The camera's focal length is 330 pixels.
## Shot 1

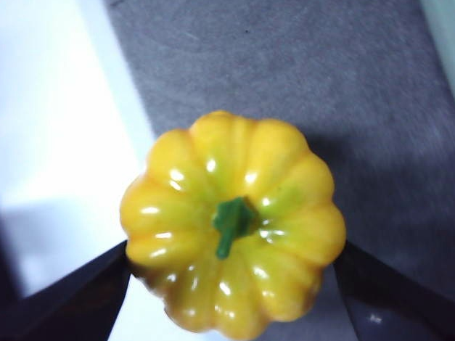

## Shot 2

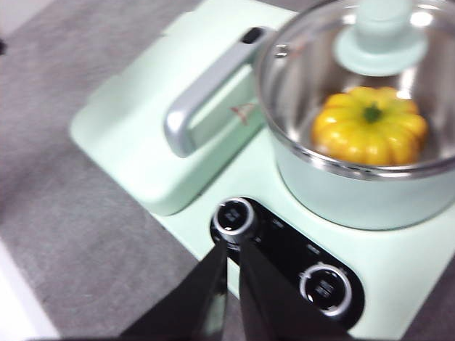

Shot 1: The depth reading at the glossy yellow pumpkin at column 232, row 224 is 89 millimeters.
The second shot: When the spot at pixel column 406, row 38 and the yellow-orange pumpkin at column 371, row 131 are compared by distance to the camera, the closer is the spot at pixel column 406, row 38.
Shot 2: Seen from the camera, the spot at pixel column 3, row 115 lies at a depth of 547 millimeters.
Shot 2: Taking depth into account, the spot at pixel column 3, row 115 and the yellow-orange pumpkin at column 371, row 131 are 572 millimeters apart.
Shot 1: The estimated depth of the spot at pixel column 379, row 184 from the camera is 173 millimeters.
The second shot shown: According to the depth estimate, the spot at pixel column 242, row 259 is 106 millimeters from the camera.
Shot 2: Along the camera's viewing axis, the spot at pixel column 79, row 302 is 337 millimeters out.
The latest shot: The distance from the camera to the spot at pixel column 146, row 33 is 570 millimeters.
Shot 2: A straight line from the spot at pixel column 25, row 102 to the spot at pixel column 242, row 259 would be 575 millimeters long.
